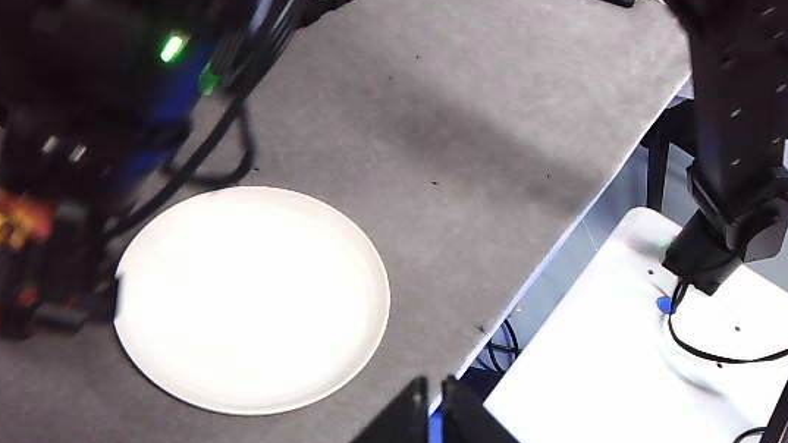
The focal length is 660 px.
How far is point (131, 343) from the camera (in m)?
0.465
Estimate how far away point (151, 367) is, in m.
0.460
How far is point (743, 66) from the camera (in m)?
0.408
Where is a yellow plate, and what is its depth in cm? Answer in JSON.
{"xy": [253, 301], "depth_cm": 51.2}
